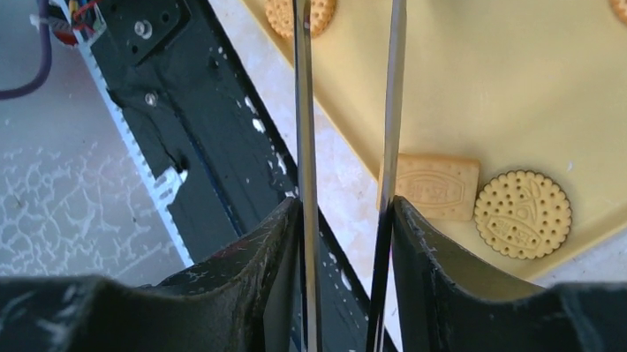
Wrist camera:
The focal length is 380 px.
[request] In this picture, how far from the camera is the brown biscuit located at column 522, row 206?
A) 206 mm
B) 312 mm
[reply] A
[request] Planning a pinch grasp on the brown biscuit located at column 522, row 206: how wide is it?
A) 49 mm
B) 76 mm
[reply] A
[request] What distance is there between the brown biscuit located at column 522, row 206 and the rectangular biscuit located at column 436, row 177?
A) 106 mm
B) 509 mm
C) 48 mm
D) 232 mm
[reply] C
